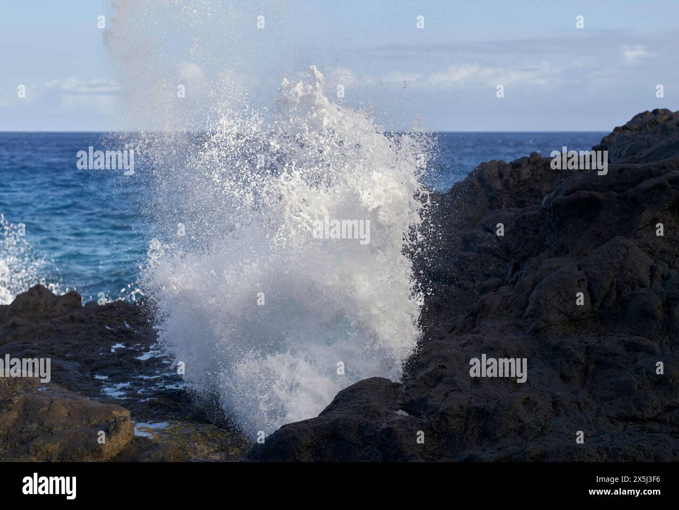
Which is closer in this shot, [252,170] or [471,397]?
[471,397]

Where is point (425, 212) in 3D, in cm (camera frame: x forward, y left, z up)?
(861, -108, 54)

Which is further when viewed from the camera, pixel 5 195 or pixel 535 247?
pixel 5 195

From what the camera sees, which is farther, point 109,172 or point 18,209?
point 109,172

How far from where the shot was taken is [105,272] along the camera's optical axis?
614 inches

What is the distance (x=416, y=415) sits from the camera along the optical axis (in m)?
4.88

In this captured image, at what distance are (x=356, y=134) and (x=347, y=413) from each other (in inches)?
168

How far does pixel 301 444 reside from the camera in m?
4.68

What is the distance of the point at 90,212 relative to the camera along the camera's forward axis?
2248 cm

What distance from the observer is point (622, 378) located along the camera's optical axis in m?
4.64

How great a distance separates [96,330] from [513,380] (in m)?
6.13

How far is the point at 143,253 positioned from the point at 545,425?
14.7 metres

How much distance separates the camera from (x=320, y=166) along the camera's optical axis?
8.12m

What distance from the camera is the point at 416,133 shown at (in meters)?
8.55

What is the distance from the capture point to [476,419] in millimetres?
4583

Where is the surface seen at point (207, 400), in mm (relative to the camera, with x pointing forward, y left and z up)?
(7101, 1366, -1500)

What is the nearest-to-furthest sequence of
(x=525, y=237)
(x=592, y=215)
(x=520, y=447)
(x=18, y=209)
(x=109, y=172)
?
1. (x=520, y=447)
2. (x=592, y=215)
3. (x=525, y=237)
4. (x=18, y=209)
5. (x=109, y=172)

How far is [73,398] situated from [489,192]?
6132 mm

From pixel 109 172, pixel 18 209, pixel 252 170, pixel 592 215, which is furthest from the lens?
pixel 109 172

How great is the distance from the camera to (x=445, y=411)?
464 cm

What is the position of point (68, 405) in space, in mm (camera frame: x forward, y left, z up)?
(5177, 2038, -1129)

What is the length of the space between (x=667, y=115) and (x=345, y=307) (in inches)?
178

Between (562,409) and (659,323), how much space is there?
102 cm
